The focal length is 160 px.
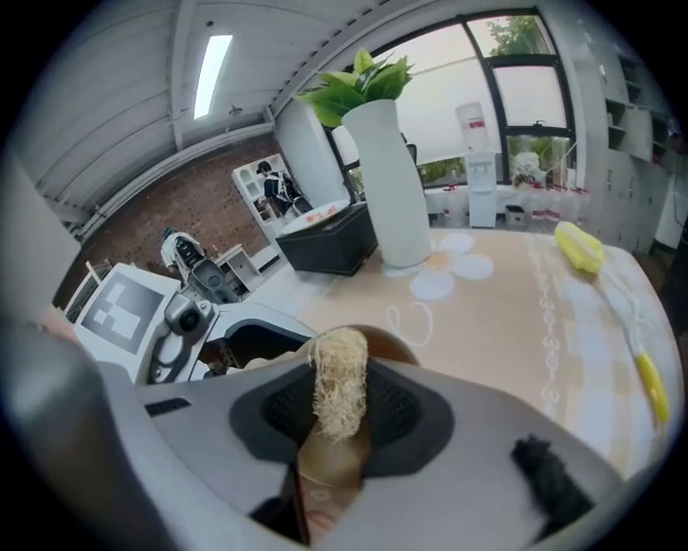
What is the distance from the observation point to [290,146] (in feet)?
9.053

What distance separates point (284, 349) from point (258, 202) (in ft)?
10.723

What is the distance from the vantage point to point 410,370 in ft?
0.253

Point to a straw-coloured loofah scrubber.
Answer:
(340,382)

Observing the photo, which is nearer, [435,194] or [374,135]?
[374,135]

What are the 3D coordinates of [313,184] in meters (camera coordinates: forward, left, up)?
(3.160, 0.716, 1.988)

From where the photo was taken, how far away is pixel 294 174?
10.647 ft

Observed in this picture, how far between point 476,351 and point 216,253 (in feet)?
11.167

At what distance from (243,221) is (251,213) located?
8.30 inches

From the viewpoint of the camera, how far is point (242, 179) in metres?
2.330

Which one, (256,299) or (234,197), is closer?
(256,299)

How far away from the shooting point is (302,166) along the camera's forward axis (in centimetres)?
296.5

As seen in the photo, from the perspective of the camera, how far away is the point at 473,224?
1.617m

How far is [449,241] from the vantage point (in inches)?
10.62

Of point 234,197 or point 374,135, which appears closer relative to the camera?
point 374,135

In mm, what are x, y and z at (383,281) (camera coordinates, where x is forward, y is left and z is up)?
(257, -59, -7)

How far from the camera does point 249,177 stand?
2.402 m
